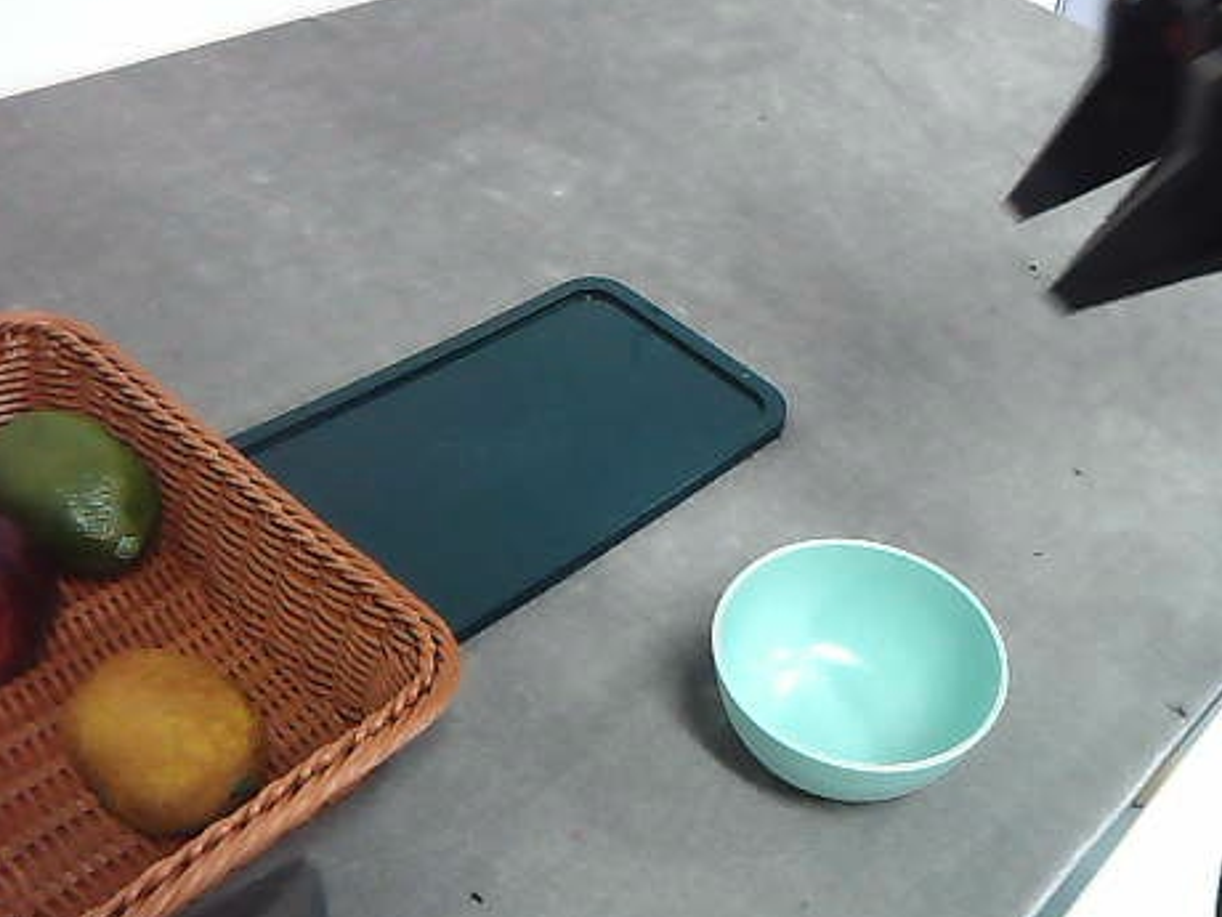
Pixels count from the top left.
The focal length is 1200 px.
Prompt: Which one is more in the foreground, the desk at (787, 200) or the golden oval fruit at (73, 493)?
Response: The golden oval fruit

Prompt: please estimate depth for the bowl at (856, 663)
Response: 21in

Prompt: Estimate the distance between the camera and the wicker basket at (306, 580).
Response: 18in

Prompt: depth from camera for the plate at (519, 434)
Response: 24in

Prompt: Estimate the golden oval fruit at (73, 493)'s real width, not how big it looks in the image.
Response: 2in

